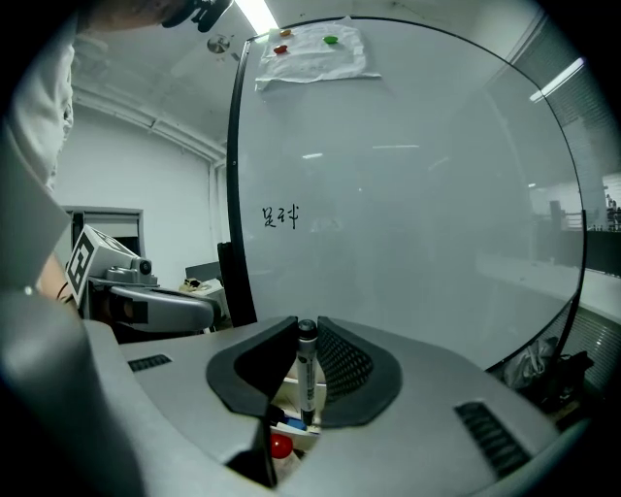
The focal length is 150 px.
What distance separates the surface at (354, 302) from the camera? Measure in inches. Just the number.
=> 6.7
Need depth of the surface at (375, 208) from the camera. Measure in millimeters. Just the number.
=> 159
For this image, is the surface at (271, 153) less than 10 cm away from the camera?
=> no
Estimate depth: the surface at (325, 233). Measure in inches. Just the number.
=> 6.7
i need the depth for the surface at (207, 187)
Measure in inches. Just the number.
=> 84.9
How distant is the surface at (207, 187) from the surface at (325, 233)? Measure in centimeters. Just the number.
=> 288.6
